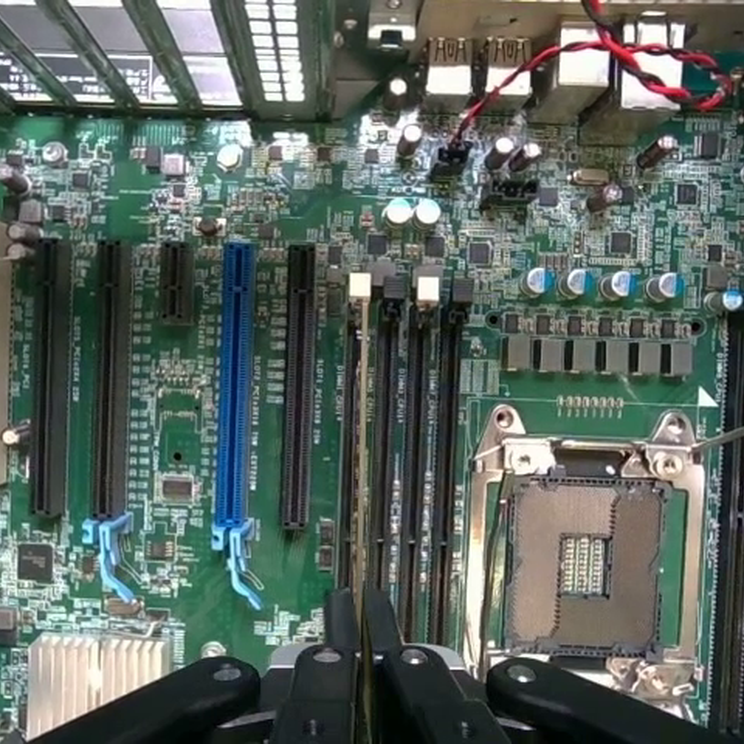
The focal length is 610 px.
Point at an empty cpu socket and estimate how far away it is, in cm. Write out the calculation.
Pixel: (586, 560)
Opposite edges: (582, 654), (589, 479)
Size in the image = √((589 - 582)² + (654 - 479)²) = 175 px
True size ≈ 5.8 cm
Distance from the camera = focal length · true size / size in the image = 610 · 5.8 / 175 = 20.2 cm
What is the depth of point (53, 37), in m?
0.159
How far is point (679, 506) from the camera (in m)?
0.201
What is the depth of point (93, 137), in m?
0.204
